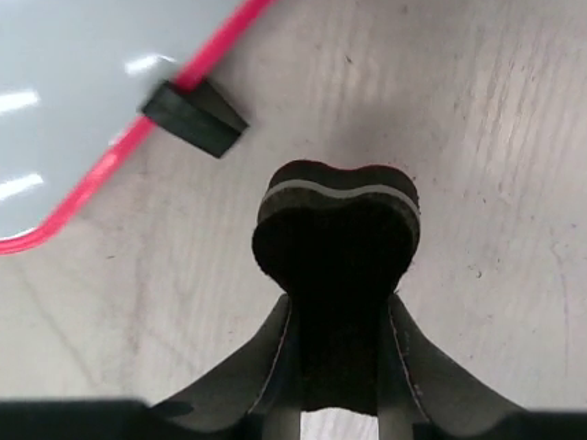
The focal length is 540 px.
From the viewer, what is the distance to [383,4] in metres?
0.180

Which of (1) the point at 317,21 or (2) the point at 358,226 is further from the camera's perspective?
(1) the point at 317,21

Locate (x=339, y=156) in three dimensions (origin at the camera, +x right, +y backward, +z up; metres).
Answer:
(0.017, -0.197, 0.023)

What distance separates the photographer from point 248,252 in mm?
215

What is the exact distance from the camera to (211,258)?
0.220 meters

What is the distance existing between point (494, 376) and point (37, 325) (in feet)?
0.655

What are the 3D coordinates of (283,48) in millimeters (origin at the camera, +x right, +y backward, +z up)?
(-3, -190, 60)

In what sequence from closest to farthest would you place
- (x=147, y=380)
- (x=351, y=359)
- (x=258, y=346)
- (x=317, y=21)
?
(x=258, y=346), (x=351, y=359), (x=317, y=21), (x=147, y=380)

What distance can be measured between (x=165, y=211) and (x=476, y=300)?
0.127m

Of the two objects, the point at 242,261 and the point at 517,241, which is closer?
the point at 517,241

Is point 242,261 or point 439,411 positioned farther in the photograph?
point 242,261

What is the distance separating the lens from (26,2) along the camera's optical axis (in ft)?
0.505

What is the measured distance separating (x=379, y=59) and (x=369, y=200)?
85 mm

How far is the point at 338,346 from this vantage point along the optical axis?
134mm

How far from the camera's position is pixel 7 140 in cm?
17.7

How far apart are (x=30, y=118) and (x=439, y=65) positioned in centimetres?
13.3

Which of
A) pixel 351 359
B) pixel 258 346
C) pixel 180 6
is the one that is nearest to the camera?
pixel 258 346

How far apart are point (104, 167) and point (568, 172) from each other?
0.161m

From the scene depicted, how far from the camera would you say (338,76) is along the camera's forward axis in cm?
18.9

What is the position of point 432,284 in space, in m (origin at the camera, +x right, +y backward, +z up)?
(0.054, -0.202, -0.025)

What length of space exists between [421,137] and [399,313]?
0.282 ft

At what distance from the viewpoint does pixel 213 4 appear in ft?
0.541

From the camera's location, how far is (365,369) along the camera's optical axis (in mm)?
138
